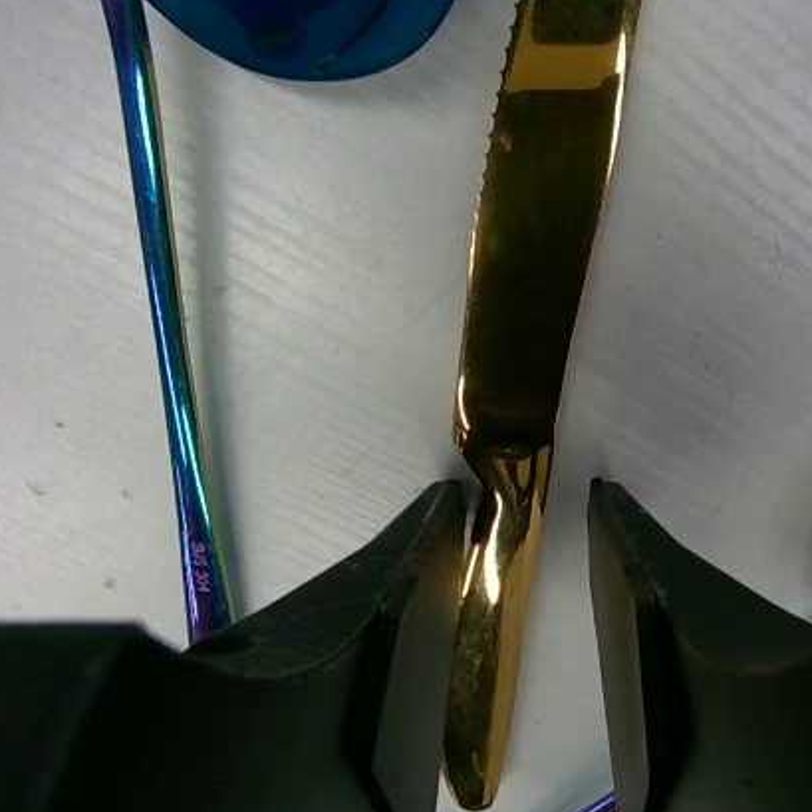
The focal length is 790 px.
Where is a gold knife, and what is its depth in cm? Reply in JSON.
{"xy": [554, 137], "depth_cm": 11.6}
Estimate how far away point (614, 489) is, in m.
0.134
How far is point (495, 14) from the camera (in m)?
0.110
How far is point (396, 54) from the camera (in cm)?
10.0
